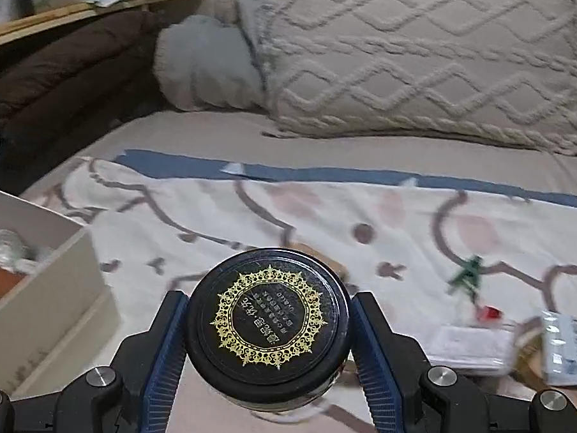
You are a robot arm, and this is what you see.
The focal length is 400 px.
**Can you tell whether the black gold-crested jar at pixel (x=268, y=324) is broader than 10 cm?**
No

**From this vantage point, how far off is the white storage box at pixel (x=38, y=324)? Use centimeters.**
25.3 cm

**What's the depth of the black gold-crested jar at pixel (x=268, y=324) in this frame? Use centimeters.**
10.4 cm

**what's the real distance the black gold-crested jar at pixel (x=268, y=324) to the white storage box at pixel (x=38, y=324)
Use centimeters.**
23.9 cm

